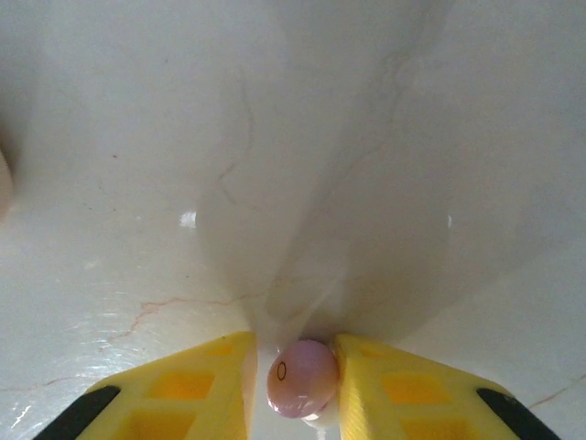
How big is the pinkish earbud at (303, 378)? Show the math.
True size ≈ 1.7 cm
Endpoints: (303, 340), (303, 416)
Size in pixels = 416 − 340 = 76 px
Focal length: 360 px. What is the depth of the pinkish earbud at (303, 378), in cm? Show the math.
Depth = focal length × true size / size in pixels = 360 × 1.7 / 76 = 8.1 cm
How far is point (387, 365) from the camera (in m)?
0.072
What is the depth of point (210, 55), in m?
0.056
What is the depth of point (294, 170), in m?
0.066
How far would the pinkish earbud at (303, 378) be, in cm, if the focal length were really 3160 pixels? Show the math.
Depth = focal length × true size / size in pixels = 3160 × 1.7 / 76 = 70.7 cm
